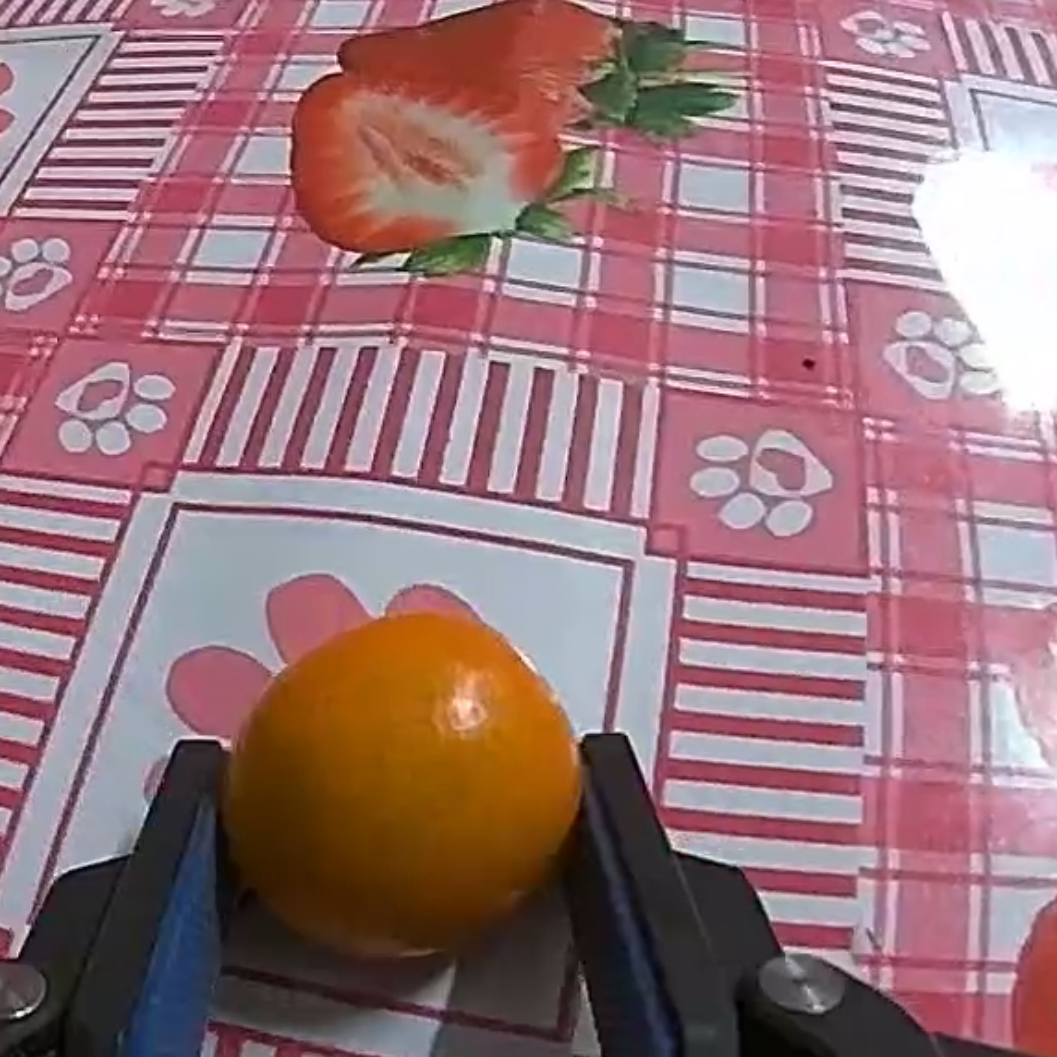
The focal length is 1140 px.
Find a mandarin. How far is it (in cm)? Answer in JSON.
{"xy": [401, 782], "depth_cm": 9.7}
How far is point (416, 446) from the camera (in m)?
0.160
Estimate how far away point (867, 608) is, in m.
0.138
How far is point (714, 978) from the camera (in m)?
0.076
